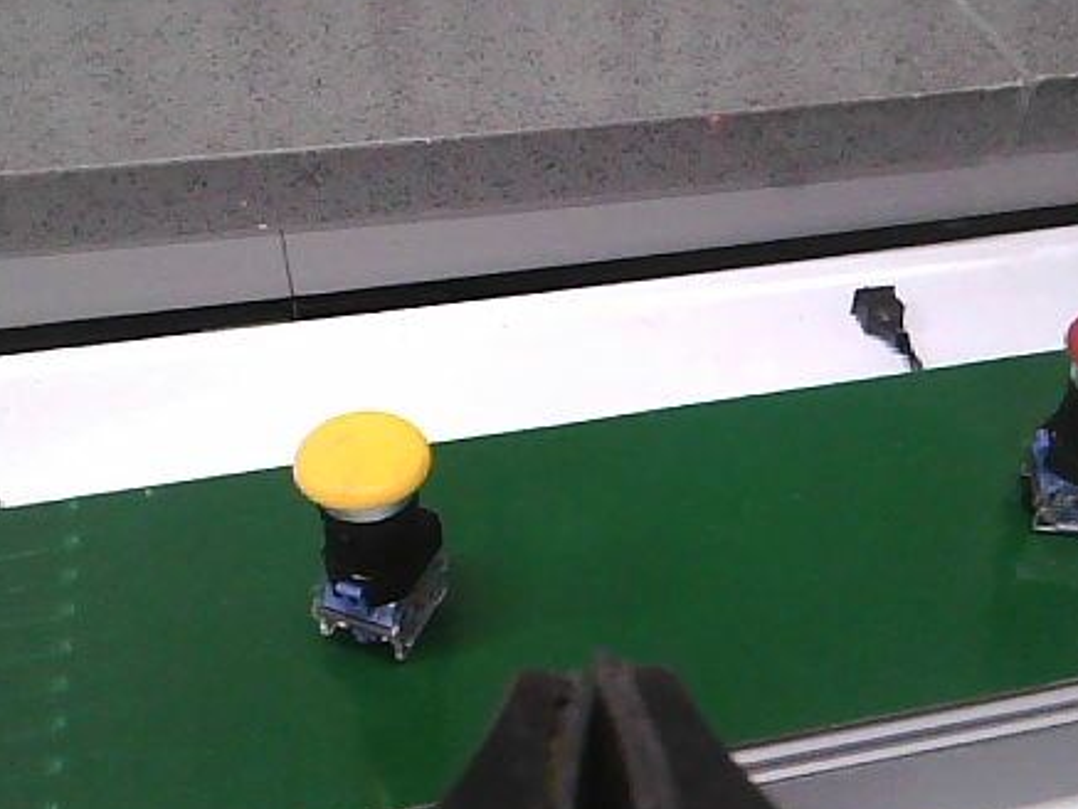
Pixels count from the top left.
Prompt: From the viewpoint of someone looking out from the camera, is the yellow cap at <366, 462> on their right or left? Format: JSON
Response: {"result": "left"}

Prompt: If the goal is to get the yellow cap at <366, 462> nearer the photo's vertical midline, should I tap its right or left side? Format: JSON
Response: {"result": "left"}

